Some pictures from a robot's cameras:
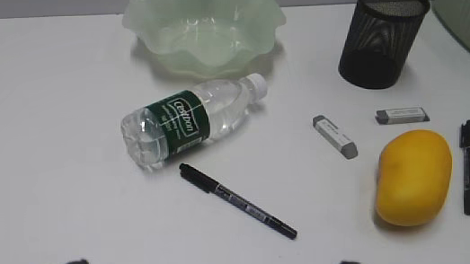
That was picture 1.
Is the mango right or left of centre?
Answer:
right
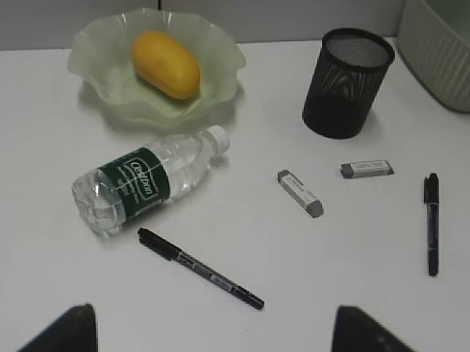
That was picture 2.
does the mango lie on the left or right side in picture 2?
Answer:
left
